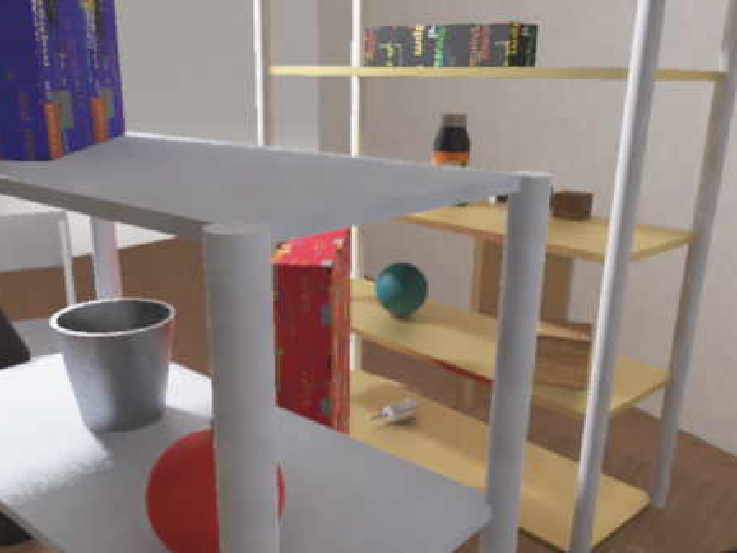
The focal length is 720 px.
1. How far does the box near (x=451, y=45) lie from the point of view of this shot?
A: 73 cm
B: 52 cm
A
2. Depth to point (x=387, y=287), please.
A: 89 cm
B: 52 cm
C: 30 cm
A
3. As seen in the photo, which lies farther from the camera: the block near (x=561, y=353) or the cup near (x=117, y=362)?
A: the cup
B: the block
B
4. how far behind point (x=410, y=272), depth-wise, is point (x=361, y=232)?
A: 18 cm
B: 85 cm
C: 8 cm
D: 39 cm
A
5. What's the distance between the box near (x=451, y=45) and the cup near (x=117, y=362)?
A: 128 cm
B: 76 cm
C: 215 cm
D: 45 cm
D
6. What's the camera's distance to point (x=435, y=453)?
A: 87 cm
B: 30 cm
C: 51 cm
A
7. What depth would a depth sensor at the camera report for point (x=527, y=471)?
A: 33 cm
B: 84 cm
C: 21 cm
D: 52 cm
B
